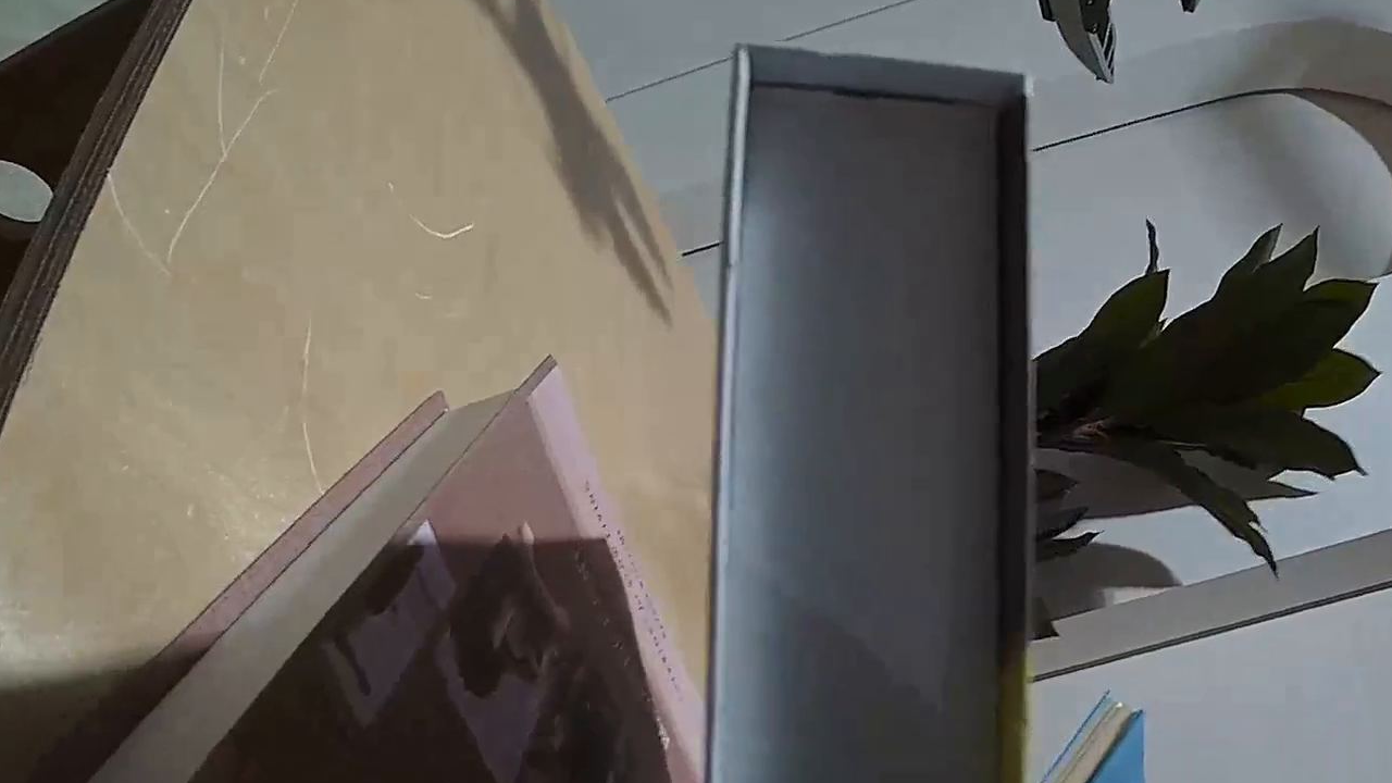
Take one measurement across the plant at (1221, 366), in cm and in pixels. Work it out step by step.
Actual size ≈ 35.6 cm
Edge pixels: (1163, 482), (1278, 255)
Size in pixels = √((1278 − 1163)² + (482 − 255)²) = 254 px
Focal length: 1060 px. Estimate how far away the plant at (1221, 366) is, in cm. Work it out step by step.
Distance = focal length × actual size / size in pixels = 1060 × 35.6 / 254 = 148.6 cm
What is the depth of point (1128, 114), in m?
2.41
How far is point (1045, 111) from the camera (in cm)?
236.8
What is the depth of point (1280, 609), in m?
1.74
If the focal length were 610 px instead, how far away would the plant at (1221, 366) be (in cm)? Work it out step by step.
Distance = focal length × actual size / size in pixels = 610 × 35.6 / 254 = 85.5 cm
